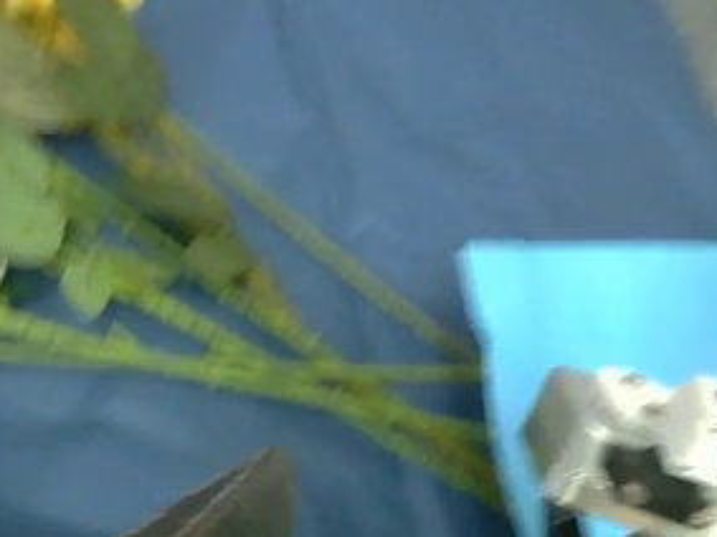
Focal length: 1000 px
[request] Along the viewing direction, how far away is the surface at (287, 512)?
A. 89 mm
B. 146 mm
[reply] B
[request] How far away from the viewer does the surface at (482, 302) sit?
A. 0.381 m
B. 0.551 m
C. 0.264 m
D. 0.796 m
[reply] A
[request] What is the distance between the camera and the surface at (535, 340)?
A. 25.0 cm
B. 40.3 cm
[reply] B
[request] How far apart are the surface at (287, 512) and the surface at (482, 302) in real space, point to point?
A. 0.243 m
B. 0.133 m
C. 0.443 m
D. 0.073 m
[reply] A
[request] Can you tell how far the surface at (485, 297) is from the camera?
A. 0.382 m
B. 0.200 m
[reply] A
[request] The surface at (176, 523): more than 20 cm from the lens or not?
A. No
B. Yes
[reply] A
